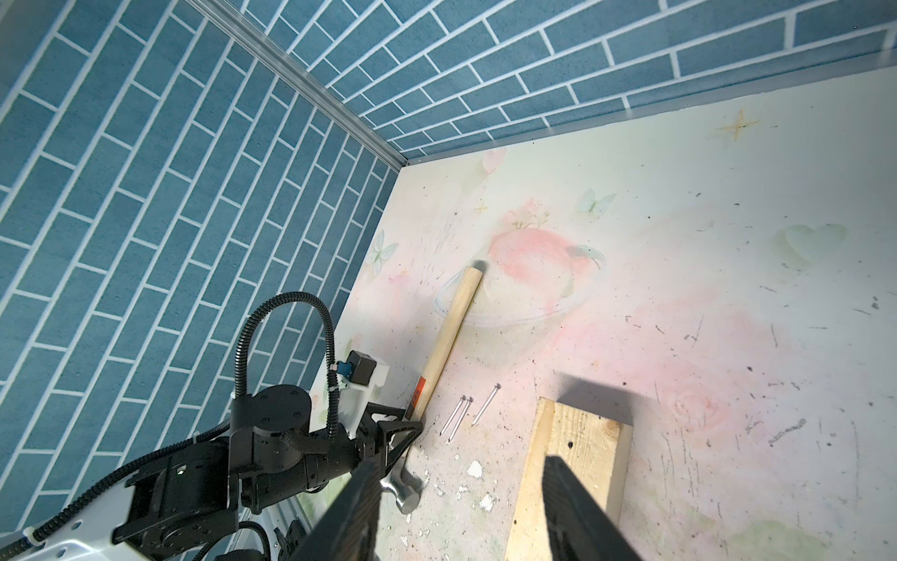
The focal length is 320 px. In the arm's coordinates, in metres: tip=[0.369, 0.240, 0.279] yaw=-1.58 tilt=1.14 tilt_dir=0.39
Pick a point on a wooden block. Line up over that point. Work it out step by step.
Wooden block: at (574, 435)
Spot straight below the gripper: (655, 483)
Offset right in the image ≈ -0.047 m
Offset up in the image ≈ 0.036 m
Image right, in the arm's axes = (cos(yaw), sin(yaw)) = (cos(-1.58), sin(-1.58)) = (-0.009, -1.000)
Image up, in the arm's axes = (-sin(yaw), cos(yaw)) = (1.000, -0.009)
Move = offset right × image right + offset up × image up = -0.047 × (-0.009, -1.000) + 0.036 × (1.000, -0.009) = (0.036, 0.047) m
Goal = tip + move = (0.369, 0.240) + (0.036, 0.047) = (0.405, 0.287) m
Distance to move = √(0.036² + 0.047²) = 0.059 m
Lined up to begin with (within 0.02 m)? 0.059 ≥ 0.02, so no
